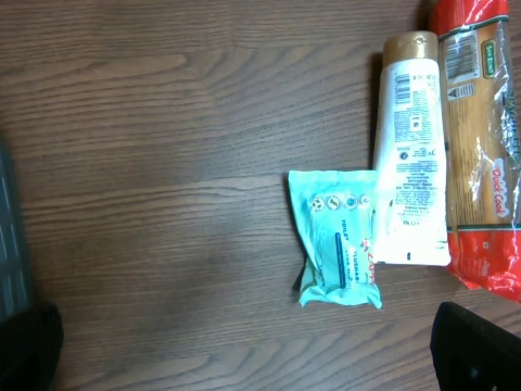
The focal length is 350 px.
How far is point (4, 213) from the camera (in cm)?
27.7
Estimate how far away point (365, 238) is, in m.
0.320
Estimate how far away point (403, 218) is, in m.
0.323
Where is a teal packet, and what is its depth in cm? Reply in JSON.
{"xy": [332, 194], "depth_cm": 32.4}
